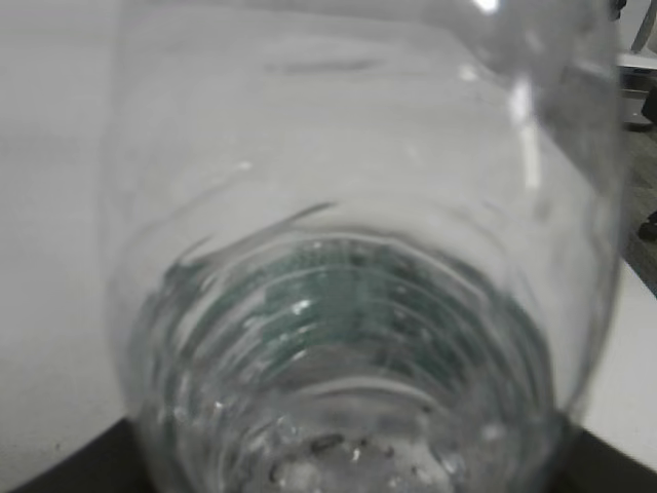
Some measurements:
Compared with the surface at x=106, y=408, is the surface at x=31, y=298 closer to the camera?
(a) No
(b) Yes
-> (a)
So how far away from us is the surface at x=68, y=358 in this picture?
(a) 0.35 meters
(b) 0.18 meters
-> (b)
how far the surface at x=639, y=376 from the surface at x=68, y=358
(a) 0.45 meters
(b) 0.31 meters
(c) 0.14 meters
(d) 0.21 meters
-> (d)
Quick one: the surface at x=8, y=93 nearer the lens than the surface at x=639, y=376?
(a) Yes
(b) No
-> (b)
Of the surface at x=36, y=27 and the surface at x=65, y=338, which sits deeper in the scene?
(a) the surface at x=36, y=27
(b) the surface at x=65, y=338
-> (a)
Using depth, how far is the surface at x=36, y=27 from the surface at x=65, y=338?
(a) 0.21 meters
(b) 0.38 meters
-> (b)
